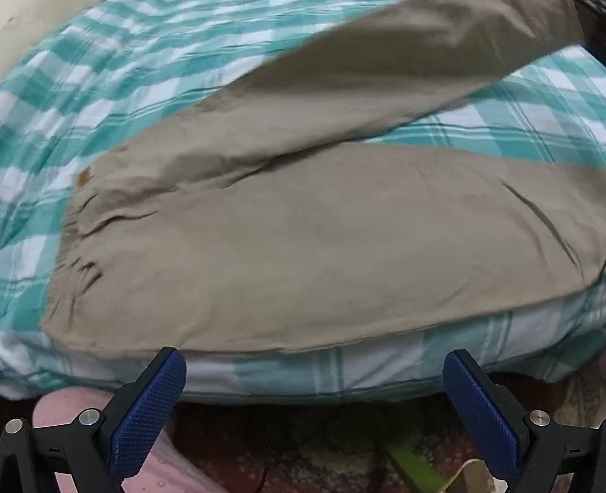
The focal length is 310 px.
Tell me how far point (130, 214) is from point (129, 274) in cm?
9.9

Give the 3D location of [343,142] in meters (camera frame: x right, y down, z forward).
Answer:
(0.052, -0.136, 0.386)

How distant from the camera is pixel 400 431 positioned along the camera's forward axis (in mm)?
591

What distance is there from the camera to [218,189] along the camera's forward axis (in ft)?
1.210

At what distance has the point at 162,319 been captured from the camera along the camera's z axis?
0.271 m

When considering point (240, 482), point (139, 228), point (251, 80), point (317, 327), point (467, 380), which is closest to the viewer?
point (467, 380)

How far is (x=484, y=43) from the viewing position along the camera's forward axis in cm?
35.4

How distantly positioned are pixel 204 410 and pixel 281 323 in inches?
22.03

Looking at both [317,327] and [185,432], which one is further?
[185,432]

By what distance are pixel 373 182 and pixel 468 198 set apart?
112 mm

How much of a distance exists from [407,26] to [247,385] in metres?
0.507

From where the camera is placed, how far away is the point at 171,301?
280 millimetres

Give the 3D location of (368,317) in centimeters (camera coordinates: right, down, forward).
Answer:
(5.6, 6.1, 25.7)

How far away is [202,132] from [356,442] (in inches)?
27.08

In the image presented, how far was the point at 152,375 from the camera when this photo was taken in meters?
0.084

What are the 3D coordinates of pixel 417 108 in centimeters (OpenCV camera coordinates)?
(16.0, -19.7, 39.0)

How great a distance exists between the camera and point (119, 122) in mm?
498

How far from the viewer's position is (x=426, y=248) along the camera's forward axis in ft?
0.927

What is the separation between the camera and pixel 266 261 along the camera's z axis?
0.993ft

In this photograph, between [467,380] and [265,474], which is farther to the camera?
[265,474]

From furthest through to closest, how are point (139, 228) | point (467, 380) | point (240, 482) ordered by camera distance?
point (240, 482), point (139, 228), point (467, 380)

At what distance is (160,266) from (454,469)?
732 millimetres

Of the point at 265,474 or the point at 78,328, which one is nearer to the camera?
the point at 78,328
